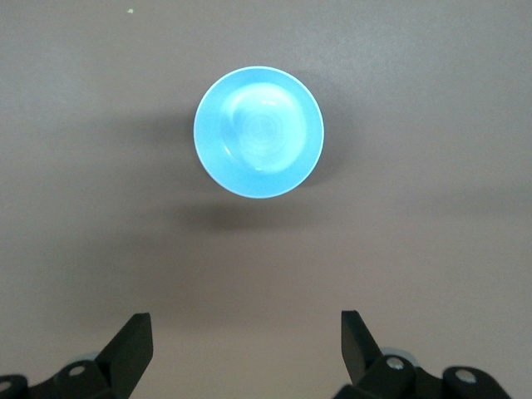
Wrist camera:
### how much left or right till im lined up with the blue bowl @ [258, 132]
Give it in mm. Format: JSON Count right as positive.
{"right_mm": 3}

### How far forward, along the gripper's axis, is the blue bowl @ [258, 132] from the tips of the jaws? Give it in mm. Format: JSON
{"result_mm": 181}

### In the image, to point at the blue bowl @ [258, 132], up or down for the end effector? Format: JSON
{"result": "up"}

